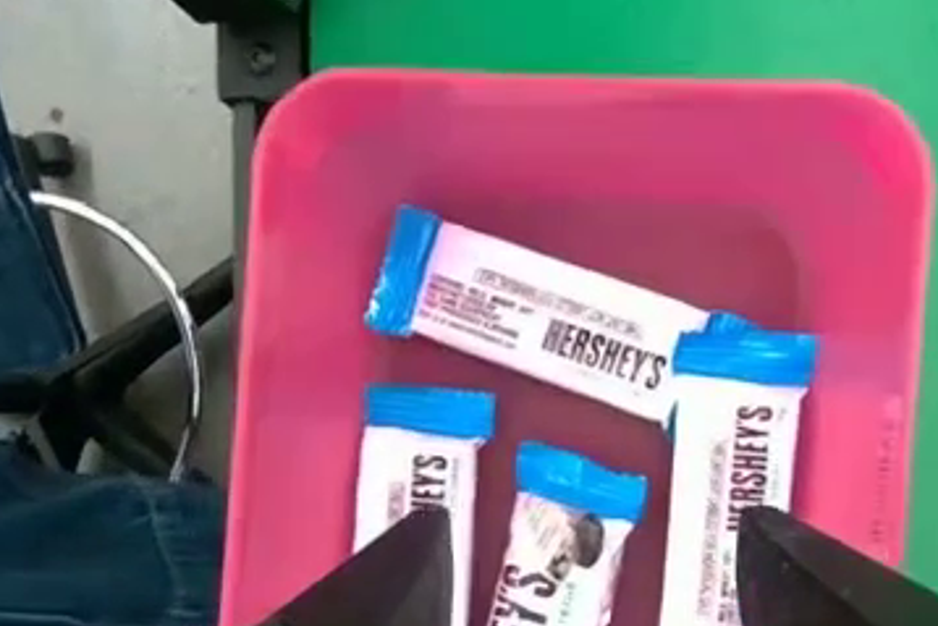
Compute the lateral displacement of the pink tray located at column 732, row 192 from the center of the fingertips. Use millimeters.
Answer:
39 mm to the right
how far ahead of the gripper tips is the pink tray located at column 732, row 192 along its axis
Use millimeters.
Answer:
112 mm
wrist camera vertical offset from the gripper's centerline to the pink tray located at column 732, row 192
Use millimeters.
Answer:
31 mm up
